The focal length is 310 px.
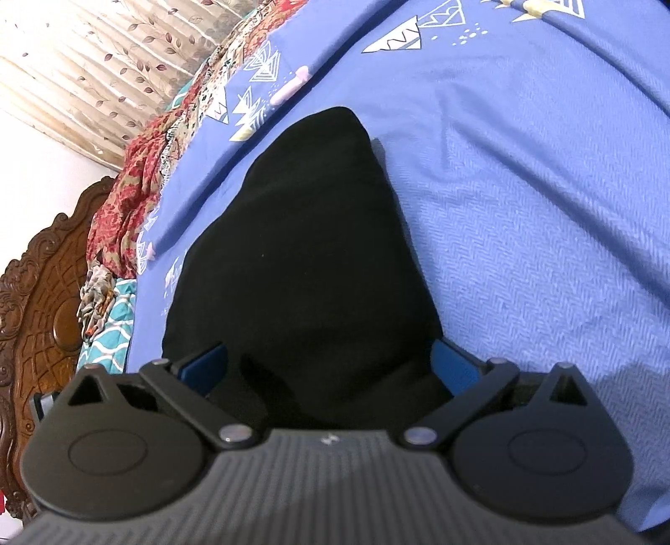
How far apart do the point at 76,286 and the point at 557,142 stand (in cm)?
144.8

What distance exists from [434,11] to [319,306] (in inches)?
14.71

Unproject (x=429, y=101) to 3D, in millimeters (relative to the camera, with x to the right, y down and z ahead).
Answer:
(81, -129, 212)

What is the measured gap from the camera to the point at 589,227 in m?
0.093

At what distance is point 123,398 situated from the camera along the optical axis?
6.2 centimetres

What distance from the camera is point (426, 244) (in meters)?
0.158

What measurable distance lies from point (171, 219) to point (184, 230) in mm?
48

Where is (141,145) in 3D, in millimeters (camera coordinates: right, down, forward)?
(-770, -495, 1056)

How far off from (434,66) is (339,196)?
0.600 feet

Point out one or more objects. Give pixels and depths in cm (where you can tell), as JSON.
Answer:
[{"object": "leaf-print curtain", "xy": [84, 71]}, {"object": "carved wooden headboard", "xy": [38, 315]}, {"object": "red patterned quilt", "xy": [122, 210], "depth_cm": 90.7}]

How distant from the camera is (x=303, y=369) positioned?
0.130 m

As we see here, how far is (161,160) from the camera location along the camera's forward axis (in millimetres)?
818

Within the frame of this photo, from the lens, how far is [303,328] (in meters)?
0.138

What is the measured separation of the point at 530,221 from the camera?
0.118 meters

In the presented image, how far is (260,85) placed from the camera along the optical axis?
1.642ft

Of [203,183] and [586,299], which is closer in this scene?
[586,299]

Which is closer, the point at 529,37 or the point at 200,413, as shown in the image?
the point at 200,413
